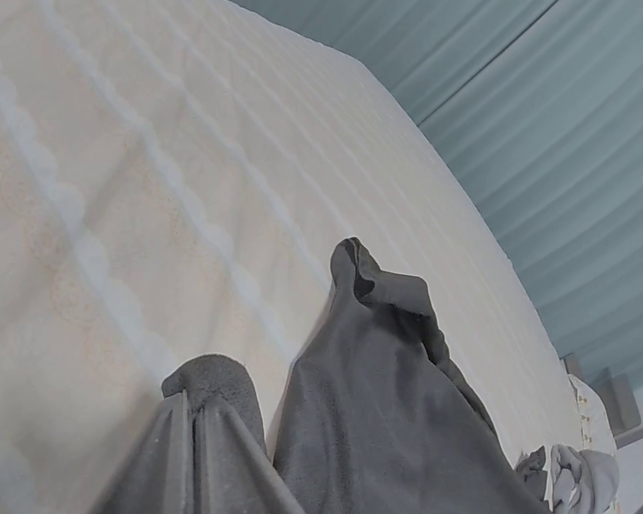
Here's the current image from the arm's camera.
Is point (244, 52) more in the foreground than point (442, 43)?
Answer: Yes.
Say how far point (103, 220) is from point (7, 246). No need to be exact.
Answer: Around 0.05 metres.
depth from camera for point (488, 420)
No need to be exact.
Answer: Around 0.36 metres.
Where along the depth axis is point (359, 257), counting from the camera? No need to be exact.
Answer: Around 0.28 metres.
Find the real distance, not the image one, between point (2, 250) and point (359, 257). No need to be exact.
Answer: Around 0.24 metres.
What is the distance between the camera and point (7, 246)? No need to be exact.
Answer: Around 0.10 metres.
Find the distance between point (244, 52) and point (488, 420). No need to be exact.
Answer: Around 0.52 metres.
